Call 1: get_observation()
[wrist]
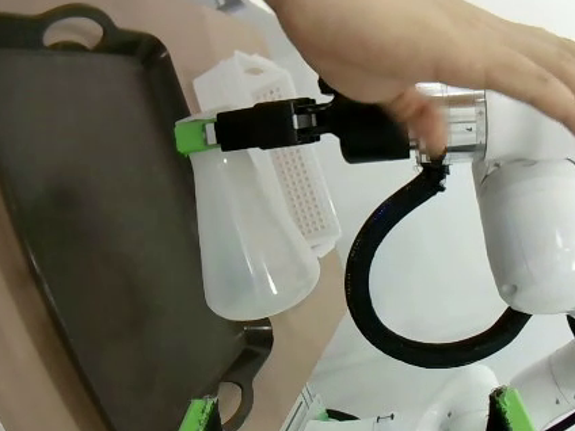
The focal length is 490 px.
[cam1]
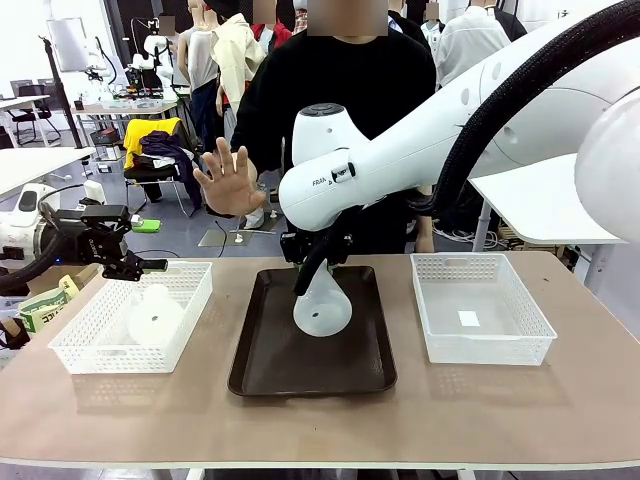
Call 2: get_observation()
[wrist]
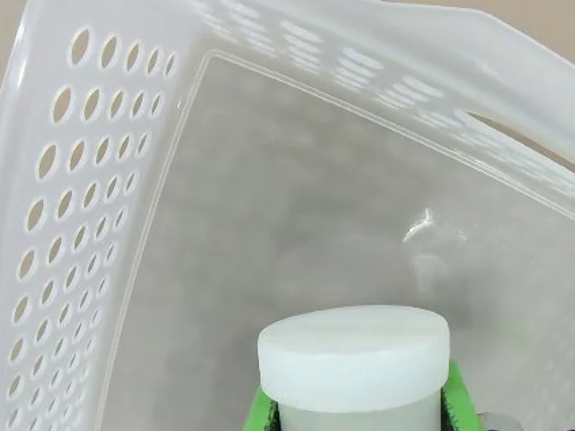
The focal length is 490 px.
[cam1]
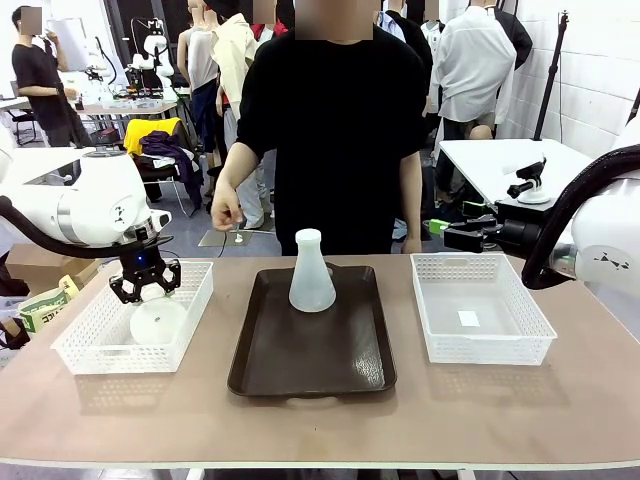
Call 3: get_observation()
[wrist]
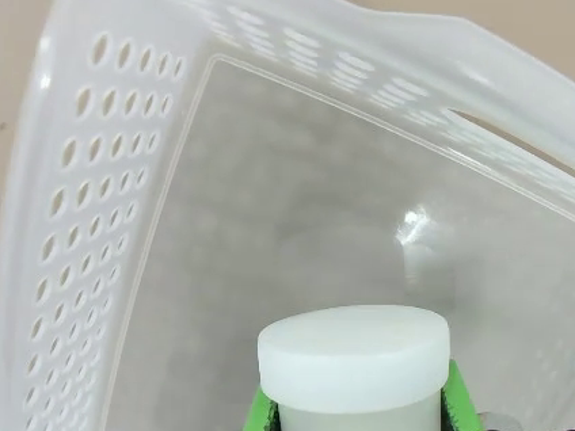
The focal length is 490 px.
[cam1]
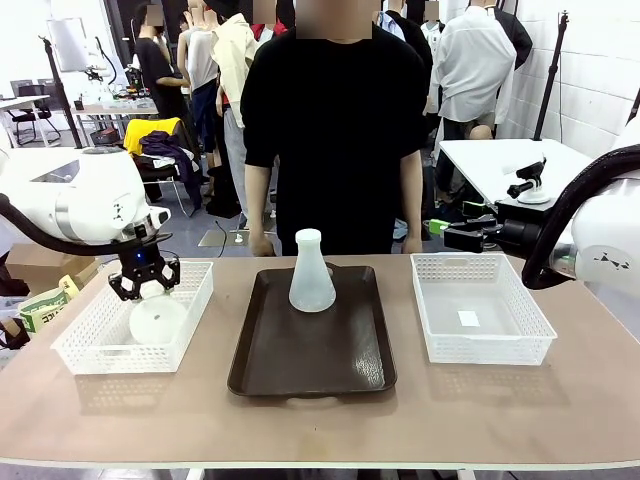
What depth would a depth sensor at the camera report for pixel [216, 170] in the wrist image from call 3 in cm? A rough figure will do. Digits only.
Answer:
17
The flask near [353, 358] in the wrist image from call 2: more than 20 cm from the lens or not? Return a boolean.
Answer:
False
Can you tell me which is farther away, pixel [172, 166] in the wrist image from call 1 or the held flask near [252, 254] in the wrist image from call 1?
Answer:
pixel [172, 166] in the wrist image from call 1
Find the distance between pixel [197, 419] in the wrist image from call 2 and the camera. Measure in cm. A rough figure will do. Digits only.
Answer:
18
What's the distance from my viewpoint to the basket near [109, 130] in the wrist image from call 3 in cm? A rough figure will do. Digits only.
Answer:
12
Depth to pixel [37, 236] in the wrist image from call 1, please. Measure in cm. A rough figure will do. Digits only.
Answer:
33
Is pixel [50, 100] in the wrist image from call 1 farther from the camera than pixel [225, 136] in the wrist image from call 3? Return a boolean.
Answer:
True
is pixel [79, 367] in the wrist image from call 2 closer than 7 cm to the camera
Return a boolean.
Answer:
False
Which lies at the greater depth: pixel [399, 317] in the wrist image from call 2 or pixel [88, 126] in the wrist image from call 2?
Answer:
pixel [399, 317] in the wrist image from call 2
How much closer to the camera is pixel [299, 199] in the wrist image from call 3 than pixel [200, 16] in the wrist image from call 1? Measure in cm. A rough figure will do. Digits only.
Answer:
55
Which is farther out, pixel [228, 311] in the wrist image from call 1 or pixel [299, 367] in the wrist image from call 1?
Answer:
pixel [299, 367] in the wrist image from call 1
